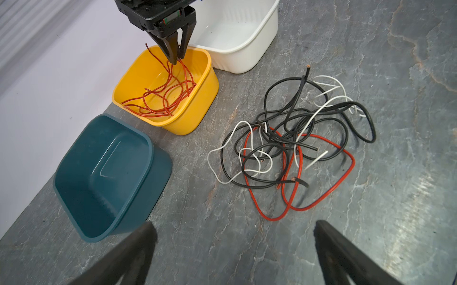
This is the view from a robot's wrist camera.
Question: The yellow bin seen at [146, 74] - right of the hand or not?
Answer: Nope

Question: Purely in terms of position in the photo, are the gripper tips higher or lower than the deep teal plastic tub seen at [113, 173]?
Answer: Lower

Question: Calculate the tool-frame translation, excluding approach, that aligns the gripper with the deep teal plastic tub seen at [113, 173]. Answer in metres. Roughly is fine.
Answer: 0.26 metres to the left and 0.14 metres down

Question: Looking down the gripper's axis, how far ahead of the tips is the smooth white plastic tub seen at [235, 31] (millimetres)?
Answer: 412 millimetres

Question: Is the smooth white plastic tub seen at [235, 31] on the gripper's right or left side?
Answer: Right

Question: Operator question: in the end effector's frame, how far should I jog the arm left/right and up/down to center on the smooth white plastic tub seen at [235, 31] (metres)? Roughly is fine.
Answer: 0.02 metres to the right and 0.14 metres up

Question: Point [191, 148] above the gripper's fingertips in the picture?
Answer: Yep

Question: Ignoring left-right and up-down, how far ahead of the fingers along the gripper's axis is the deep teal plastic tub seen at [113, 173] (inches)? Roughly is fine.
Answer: 9 inches

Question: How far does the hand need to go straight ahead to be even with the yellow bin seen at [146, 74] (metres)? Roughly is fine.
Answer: 0.39 metres

